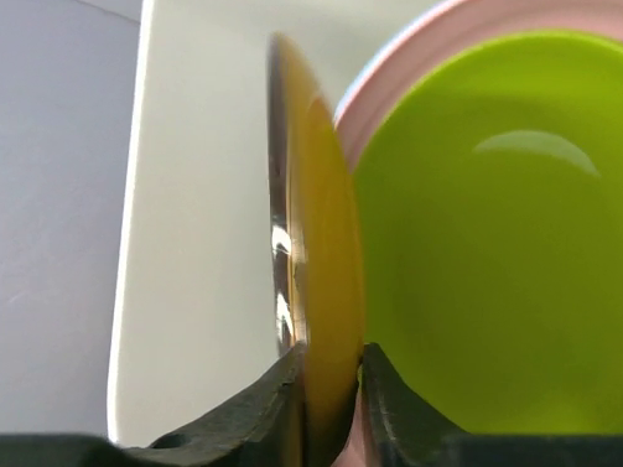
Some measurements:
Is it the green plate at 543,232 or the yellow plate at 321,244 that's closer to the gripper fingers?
yellow plate
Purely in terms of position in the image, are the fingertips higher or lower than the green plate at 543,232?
lower
